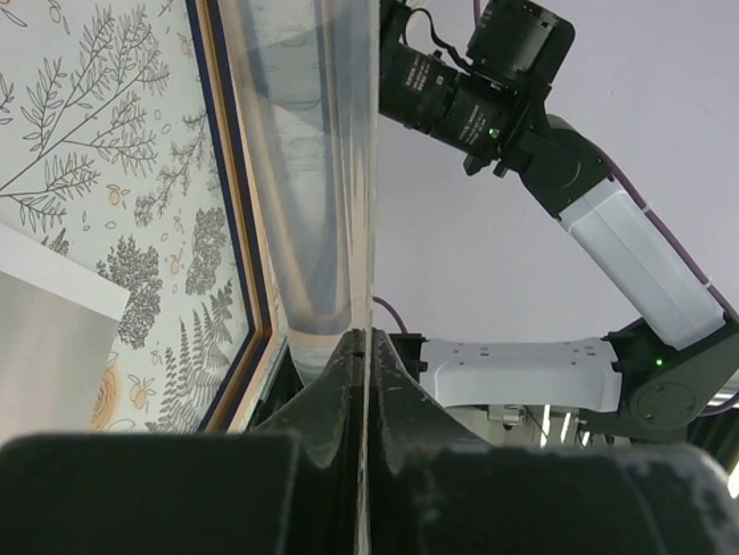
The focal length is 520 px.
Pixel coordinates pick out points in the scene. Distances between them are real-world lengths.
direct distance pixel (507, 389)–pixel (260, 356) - 24.7 cm
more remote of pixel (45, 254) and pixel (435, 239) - pixel (435, 239)
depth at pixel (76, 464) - 3.2 cm
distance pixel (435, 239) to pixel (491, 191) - 11.2 cm
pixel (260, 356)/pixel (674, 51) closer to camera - pixel (260, 356)
